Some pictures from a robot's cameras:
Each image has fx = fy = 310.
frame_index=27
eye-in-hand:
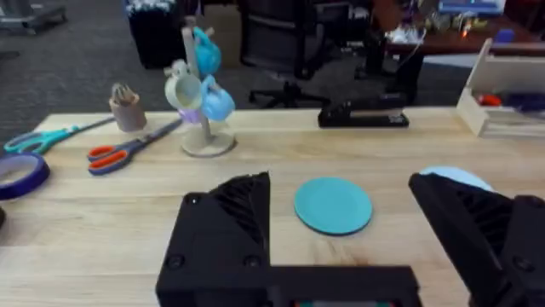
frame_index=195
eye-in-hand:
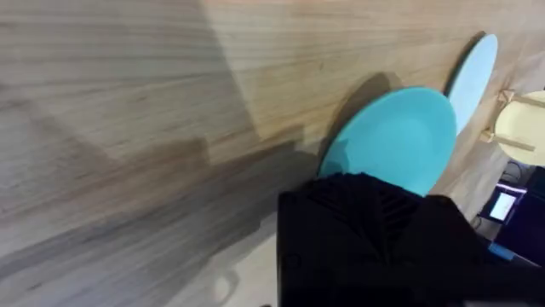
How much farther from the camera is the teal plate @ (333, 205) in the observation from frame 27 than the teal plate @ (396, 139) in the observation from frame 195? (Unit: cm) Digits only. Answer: 26.0
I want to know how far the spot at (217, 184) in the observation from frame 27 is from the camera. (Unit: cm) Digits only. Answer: 51.4
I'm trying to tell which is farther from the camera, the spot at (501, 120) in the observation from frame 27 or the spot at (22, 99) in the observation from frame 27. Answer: spot at (22, 99) in the observation from frame 27
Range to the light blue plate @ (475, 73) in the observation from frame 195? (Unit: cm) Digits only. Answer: 33.0
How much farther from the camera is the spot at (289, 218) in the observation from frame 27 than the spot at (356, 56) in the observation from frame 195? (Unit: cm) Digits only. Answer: 27.6
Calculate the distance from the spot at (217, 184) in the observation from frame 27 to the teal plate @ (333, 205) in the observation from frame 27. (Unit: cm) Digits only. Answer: 19.0
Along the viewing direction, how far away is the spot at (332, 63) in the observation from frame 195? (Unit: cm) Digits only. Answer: 16.5
